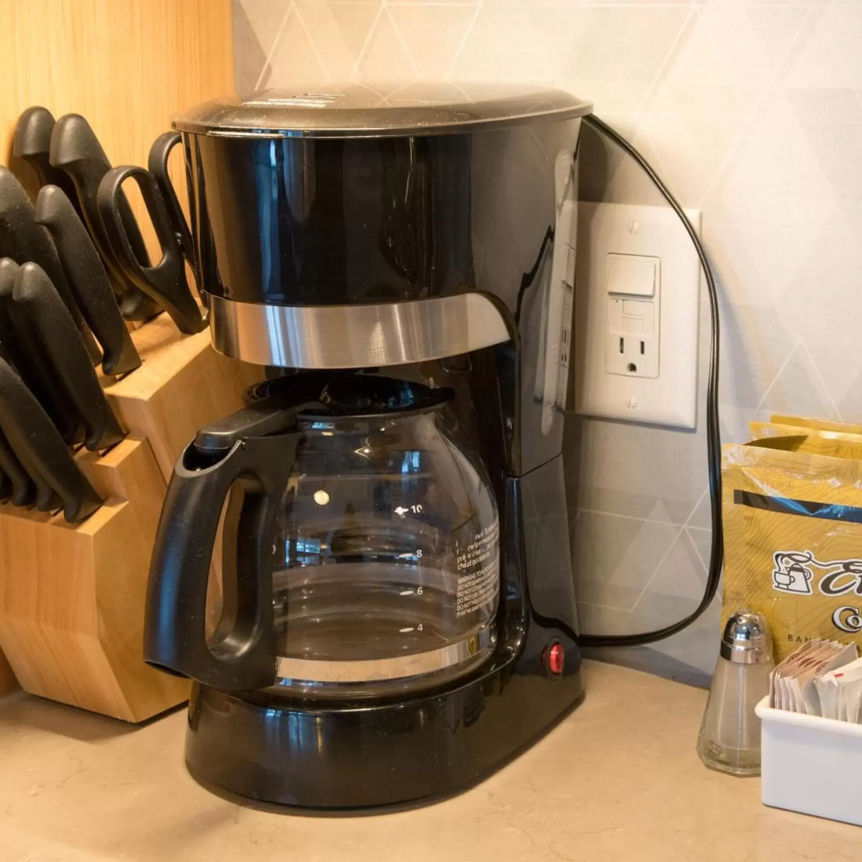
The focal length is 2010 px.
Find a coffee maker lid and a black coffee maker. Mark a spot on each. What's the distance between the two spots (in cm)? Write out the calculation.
Coffee maker lid: pixel (377, 109), depth: about 88.4 cm
Black coffee maker: pixel (377, 441), depth: about 94.6 cm
Gap in the image plane: about 14.6 cm
Depth gap = 94.6 - 88.4 = 6.2 cm
Total distance = sqrt(gap in the image plane^2 + depth gap^2) = sqrt(14.6^2 + 6.2^2) = 15.9 cm
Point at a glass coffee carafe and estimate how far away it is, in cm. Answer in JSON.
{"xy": [332, 544], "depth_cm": 95.5}
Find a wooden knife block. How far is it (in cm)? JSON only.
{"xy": [107, 552], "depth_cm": 98.4}
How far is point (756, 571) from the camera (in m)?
0.99
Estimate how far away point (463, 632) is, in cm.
96.2
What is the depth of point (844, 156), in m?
0.98
